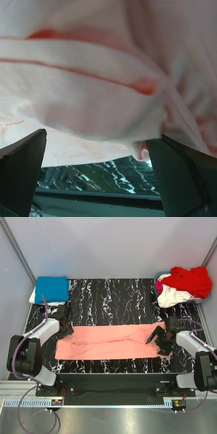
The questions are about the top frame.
(1) What's the length of the vector from the spot at (188, 112) to the shirt @ (73, 90)?
Solution: 7.8 cm
(2) closer to camera: the spot at (102, 127) or the spot at (105, 14)?
Solution: The spot at (105, 14)
(3) The spot at (66, 168) to the spot at (28, 119), how far?
Solution: 13.1 cm
(4) Between the spot at (28, 119) and the shirt @ (73, 90), what's closest to the camera?
Solution: The shirt @ (73, 90)
(5) farther from camera: the spot at (188, 112) than the spot at (64, 128)? Write 1 for yes and 0 for no.
Solution: 0
(6) How far back from the lens is the spot at (66, 168)?
Solution: 26.0 cm
